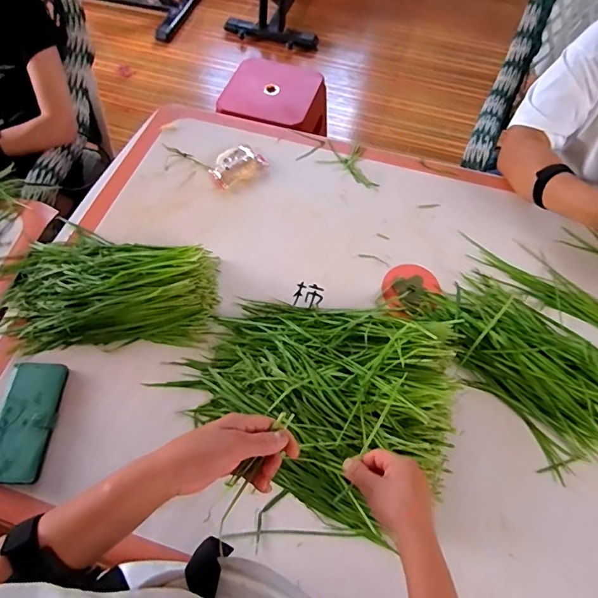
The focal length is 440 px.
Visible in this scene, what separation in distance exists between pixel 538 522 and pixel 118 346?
0.64 meters

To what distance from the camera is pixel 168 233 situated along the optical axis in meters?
0.78

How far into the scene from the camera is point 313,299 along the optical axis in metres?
0.72

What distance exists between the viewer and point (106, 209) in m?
0.80

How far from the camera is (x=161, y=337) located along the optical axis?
2.219 feet

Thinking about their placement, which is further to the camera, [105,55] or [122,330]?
[105,55]

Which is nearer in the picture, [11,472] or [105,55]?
[11,472]

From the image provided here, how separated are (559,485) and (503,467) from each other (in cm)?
7.2

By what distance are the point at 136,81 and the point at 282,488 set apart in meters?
2.03

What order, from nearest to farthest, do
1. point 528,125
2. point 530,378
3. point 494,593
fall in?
point 494,593 < point 530,378 < point 528,125

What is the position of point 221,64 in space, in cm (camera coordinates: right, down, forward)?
(-37.8, -114.4, 216.5)

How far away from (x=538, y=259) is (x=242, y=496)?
605mm

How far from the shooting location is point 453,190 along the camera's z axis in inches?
32.69

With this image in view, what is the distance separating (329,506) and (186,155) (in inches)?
26.45

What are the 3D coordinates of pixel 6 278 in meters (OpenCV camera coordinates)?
(-0.479, -0.034, 0.728)

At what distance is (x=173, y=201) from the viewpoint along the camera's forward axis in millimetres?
809

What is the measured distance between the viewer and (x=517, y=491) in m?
0.59

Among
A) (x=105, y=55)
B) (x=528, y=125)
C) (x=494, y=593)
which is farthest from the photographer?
(x=105, y=55)

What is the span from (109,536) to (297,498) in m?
0.27

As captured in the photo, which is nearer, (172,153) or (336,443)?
(336,443)

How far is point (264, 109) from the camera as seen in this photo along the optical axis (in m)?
1.33

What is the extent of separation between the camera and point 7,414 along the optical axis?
61.0 cm

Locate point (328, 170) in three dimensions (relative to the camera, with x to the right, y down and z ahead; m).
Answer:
(0.057, -0.247, 0.855)
